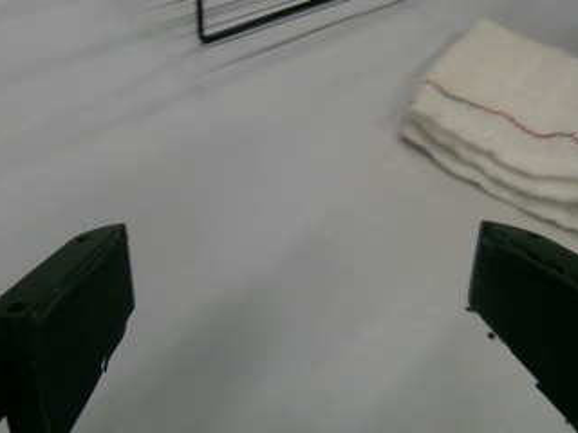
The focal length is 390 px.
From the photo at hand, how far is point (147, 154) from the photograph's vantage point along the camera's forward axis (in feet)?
0.612

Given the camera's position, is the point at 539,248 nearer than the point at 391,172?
Yes

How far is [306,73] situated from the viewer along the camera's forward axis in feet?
0.791

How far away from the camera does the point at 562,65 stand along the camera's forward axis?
0.841ft

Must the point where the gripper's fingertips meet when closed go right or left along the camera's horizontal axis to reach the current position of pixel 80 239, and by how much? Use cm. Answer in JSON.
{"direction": "left", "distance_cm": 4.6}

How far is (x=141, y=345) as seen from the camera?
137mm

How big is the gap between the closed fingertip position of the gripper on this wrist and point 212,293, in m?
0.055

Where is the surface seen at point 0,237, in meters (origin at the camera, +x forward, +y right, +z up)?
(0.151, -0.118, -0.008)

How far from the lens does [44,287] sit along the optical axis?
63 mm

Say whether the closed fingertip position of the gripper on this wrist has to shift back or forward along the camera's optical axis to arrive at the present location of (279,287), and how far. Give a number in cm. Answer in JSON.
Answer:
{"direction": "forward", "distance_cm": 4.5}

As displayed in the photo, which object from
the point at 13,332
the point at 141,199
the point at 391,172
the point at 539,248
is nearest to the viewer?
the point at 13,332

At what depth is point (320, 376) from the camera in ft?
0.466

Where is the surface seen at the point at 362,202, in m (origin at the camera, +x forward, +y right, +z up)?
(0.191, 0.034, 0.006)

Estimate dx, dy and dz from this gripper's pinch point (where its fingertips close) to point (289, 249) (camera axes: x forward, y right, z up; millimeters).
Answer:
(56, -1, -7)

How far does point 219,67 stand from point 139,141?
0.074m

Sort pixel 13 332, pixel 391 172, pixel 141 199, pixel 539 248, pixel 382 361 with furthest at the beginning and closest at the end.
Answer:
pixel 391 172, pixel 141 199, pixel 382 361, pixel 539 248, pixel 13 332

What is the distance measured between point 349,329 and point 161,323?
7.2 cm

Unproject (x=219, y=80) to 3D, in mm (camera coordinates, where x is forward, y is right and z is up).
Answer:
(225, -41, 79)

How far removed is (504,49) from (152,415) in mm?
281

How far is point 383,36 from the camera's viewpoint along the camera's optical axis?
0.278m

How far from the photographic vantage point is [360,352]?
0.149m

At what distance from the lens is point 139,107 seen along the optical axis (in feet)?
0.666

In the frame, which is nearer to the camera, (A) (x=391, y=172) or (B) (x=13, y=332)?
(B) (x=13, y=332)

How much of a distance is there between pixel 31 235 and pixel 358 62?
0.695 ft

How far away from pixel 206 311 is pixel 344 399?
5.9cm

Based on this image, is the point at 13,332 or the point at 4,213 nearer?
the point at 13,332

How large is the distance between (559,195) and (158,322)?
0.200 m
